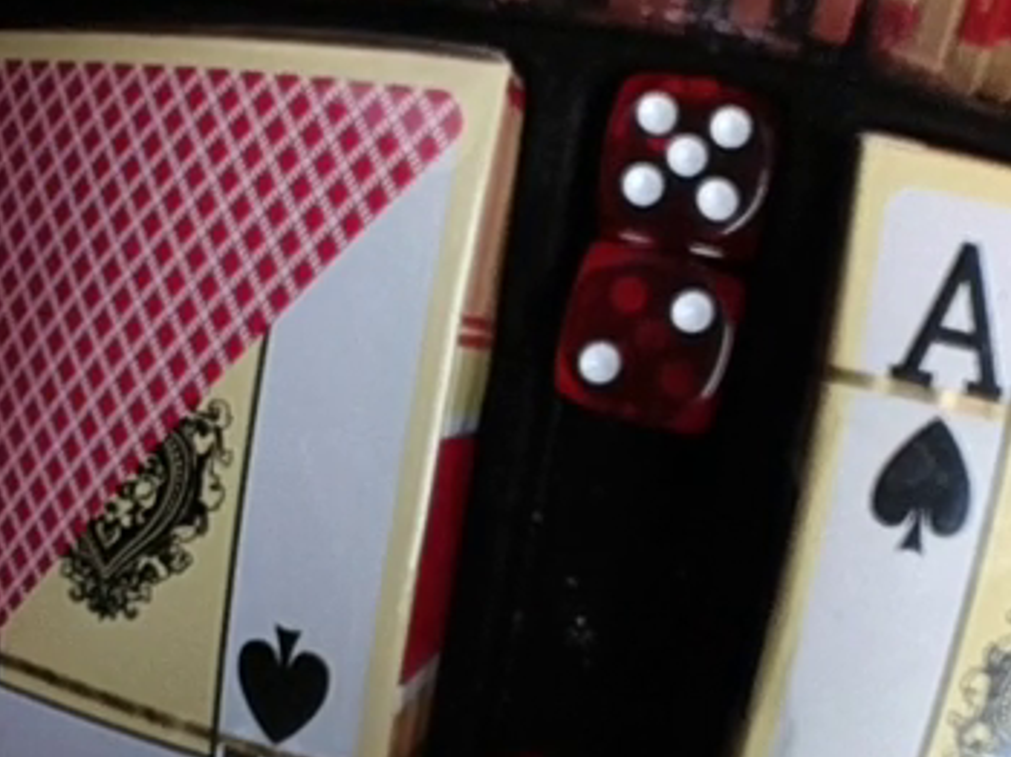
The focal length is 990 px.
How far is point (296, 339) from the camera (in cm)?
8.9
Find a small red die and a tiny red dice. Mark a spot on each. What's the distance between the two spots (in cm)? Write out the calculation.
Small red die: pixel (651, 319), depth ≈ 9.0 cm
Tiny red dice: pixel (688, 151), depth ≈ 8.6 cm
Difference across the image ≈ 1.5 cm
Depth difference = 9.0 - 8.6 = 0.4 cm
Straight-line distance = √(difference across the image² + depth difference²) = √(1.5² + 0.4²) = 1.6 cm
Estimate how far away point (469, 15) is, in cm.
8.6
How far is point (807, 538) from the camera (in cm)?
8.5
